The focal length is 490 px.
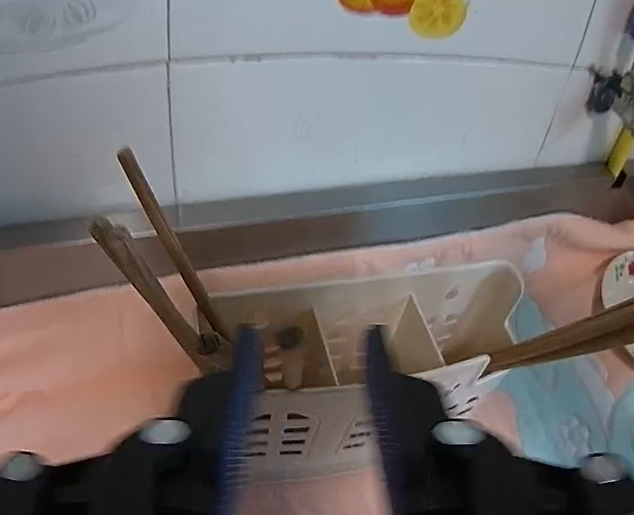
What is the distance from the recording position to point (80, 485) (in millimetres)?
73

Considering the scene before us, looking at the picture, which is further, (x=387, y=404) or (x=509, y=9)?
(x=509, y=9)

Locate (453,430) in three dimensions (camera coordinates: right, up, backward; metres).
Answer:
(0.025, -0.032, -0.084)

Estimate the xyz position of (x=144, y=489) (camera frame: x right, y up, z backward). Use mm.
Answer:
(-27, -37, -67)

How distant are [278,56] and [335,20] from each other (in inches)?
1.67

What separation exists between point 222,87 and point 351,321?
16.5 centimetres

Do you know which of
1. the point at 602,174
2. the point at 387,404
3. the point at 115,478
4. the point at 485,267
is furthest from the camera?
the point at 602,174

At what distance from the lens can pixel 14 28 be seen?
0.21 meters

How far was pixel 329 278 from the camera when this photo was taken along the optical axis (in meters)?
0.39

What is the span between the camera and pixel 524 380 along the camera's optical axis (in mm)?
401

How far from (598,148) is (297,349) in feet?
1.28

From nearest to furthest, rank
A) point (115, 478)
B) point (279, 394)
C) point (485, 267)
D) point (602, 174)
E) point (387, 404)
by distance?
point (115, 478) → point (387, 404) → point (279, 394) → point (485, 267) → point (602, 174)

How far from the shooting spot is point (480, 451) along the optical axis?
7.8cm

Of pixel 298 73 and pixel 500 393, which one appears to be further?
pixel 500 393

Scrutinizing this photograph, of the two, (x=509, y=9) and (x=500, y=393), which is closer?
(x=509, y=9)

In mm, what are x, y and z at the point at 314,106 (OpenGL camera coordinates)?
(-1, 101, -315)

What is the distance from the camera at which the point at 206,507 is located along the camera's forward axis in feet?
0.23

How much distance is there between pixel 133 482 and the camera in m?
0.07

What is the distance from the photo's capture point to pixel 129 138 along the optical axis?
289 millimetres

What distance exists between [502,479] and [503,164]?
395mm

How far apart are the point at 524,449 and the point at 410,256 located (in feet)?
0.64

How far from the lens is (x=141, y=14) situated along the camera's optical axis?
0.765 feet

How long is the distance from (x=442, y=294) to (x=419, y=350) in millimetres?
38
